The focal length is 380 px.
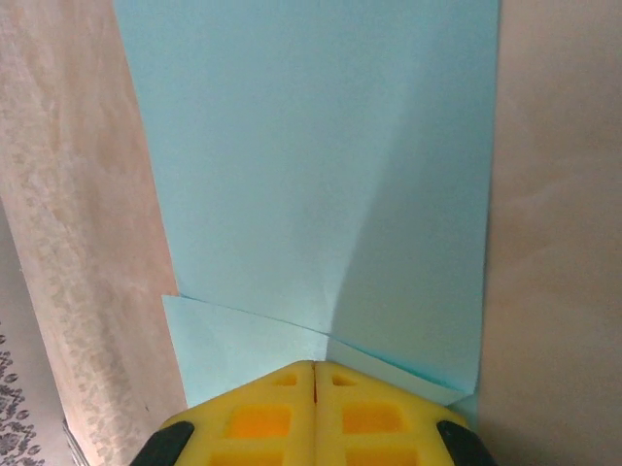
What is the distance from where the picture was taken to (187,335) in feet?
0.47

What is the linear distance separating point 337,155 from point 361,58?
1.8cm

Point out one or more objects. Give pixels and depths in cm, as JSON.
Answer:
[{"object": "paper", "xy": [321, 175], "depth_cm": 7.8}]

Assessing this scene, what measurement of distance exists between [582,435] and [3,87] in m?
0.39

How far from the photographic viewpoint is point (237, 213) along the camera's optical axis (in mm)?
100

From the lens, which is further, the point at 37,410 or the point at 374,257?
the point at 37,410

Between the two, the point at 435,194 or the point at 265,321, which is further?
the point at 265,321

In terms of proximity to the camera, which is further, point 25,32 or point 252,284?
point 25,32

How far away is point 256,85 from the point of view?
0.09 metres

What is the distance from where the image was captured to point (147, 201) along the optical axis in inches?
5.77

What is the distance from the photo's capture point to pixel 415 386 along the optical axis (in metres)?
0.07

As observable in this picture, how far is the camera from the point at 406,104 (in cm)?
6.2

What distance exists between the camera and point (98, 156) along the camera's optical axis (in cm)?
17.4

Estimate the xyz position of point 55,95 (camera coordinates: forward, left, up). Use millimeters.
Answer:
(200, 135, 75)

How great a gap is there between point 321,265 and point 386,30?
0.05m

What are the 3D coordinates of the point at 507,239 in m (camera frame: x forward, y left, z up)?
(0.056, -0.029, 0.000)

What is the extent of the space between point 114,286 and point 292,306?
0.15 metres

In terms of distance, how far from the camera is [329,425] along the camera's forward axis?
6.2cm
